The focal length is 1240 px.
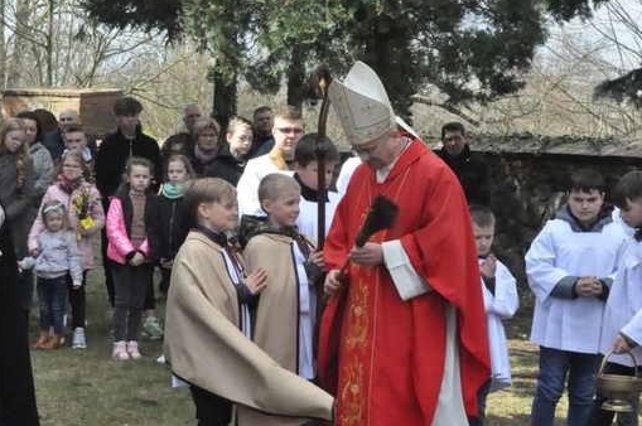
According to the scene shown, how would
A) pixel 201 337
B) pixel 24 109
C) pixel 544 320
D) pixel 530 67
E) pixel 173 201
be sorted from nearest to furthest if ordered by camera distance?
pixel 201 337 < pixel 544 320 < pixel 173 201 < pixel 530 67 < pixel 24 109

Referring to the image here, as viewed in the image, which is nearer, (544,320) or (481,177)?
(544,320)

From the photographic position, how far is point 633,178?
6.09 meters

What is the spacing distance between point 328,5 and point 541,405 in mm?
4479

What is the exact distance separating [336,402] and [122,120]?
20.1 ft

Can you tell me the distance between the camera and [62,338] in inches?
392

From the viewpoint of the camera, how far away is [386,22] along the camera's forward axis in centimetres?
1025

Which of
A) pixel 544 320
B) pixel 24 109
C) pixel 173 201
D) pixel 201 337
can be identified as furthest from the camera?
pixel 24 109

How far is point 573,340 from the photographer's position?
6623mm

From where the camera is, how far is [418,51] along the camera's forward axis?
10765 mm

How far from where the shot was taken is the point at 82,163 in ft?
32.8

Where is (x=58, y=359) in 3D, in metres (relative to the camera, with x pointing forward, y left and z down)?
(9.38, 1.99, 1.12)

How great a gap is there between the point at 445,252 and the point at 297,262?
3.26 feet

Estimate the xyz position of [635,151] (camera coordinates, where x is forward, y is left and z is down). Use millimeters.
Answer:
(12734, -3171, -617)

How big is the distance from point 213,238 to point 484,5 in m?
5.67

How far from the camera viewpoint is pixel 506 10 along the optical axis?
34.5ft

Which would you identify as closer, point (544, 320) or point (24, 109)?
point (544, 320)

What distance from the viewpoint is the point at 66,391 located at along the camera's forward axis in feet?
27.4

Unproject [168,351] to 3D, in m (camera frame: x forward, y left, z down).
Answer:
(5.55, 0.68, 0.62)

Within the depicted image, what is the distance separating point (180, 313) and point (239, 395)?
0.45 meters

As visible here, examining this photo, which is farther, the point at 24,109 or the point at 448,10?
the point at 24,109

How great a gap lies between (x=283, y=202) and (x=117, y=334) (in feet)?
13.5

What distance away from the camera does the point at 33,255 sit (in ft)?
31.8
